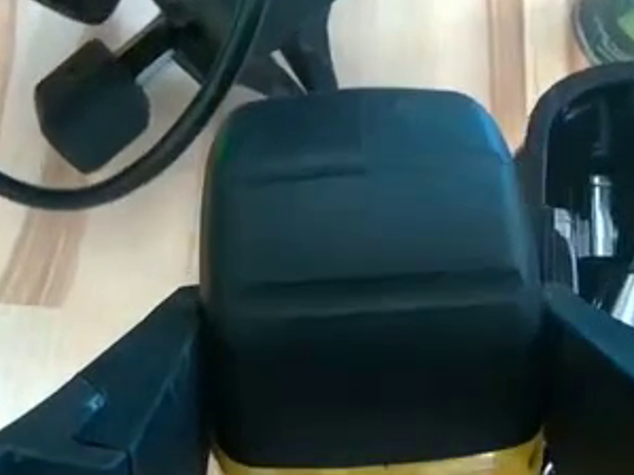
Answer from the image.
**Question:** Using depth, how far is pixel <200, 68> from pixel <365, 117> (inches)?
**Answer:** 7.3

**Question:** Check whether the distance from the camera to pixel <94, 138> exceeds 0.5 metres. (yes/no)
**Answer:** No

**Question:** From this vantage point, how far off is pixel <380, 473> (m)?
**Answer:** 0.094

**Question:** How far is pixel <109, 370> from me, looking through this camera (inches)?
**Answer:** 3.1

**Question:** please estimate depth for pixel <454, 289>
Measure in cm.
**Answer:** 8.9

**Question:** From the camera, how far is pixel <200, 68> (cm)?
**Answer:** 27.2

